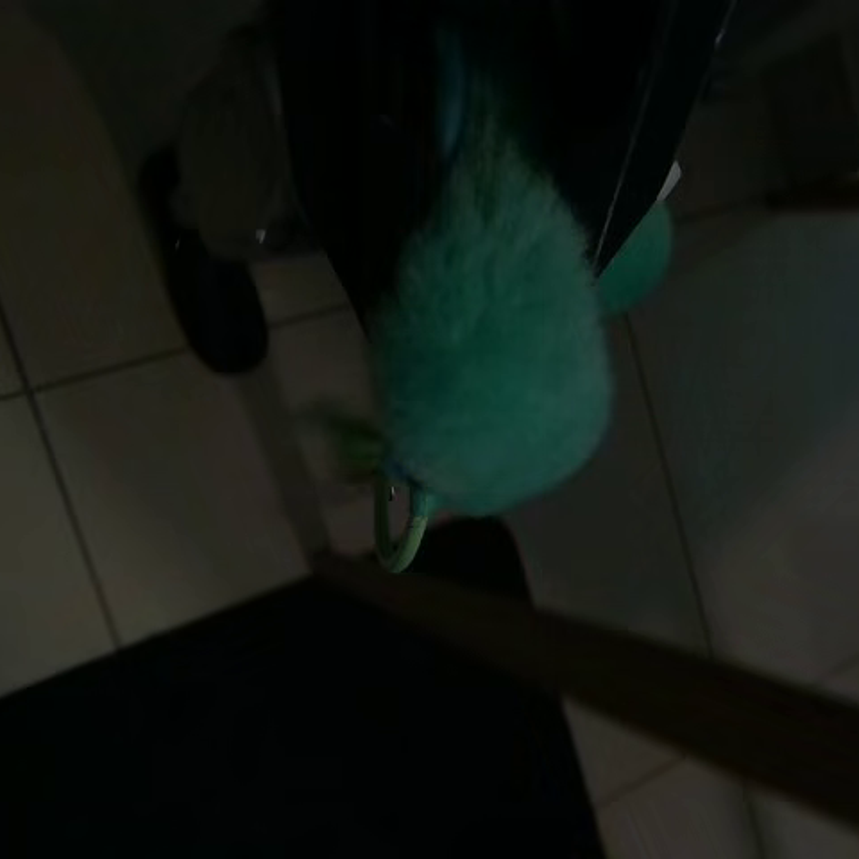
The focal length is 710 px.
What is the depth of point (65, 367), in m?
0.581
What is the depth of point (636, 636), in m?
0.377
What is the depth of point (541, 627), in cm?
41.6
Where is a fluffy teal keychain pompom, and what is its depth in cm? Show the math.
Pixel: (493, 367)
Edge pixels: (458, 165), (513, 505)
Span in pixels = √((513 - 458)² + (505 - 165)²) = 344 px
True span ≈ 3.8 cm
Distance = focal length × true span / span in pixels = 710 × 3.8 / 344 = 7.8 cm
